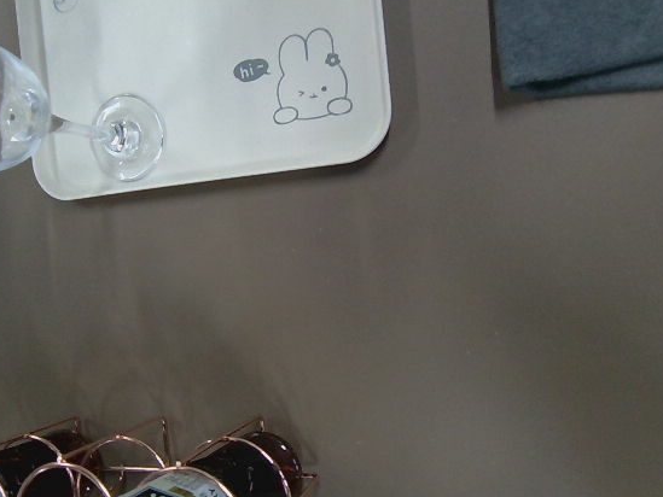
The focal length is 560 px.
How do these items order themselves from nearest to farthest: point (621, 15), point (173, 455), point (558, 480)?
point (621, 15)
point (558, 480)
point (173, 455)

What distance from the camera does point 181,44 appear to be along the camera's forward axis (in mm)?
427

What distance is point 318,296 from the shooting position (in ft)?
1.342

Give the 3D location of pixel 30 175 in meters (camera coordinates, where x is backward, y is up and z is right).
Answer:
(-0.479, 0.064, -0.263)

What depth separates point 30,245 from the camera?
0.483 m

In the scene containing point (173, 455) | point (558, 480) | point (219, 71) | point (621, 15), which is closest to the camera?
point (621, 15)

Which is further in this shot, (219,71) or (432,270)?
(219,71)

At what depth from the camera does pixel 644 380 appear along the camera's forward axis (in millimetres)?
351

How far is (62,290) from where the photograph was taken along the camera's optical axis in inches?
18.73

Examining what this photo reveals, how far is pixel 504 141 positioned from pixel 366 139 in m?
0.091

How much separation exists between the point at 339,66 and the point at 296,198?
0.098m

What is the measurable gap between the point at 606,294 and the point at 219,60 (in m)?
0.315

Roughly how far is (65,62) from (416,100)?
29.6cm

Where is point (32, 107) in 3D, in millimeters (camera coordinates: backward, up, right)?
(-327, 84, -179)

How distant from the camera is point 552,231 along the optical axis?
361 millimetres

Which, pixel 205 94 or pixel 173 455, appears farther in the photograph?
pixel 173 455

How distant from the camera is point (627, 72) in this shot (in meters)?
0.339

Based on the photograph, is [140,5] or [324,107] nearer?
[324,107]

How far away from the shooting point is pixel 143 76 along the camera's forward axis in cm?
43.9

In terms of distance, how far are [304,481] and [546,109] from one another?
1.017 ft

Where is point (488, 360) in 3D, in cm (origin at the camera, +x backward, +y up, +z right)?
(-37.7, -7.5, 10.5)

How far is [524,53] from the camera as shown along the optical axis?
0.343 m

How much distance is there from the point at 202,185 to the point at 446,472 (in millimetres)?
275
